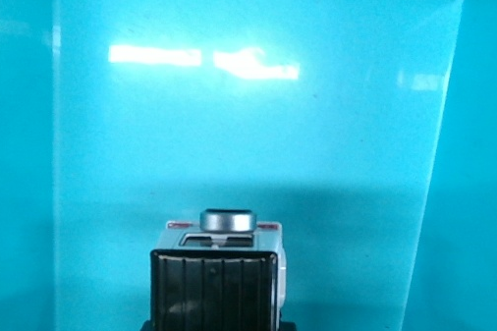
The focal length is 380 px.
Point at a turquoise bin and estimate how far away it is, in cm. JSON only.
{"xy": [372, 108], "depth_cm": 21.1}
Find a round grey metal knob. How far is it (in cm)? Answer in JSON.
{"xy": [215, 219], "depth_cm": 13.6}
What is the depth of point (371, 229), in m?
0.22
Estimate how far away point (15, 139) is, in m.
0.18
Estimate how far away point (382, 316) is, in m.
0.23
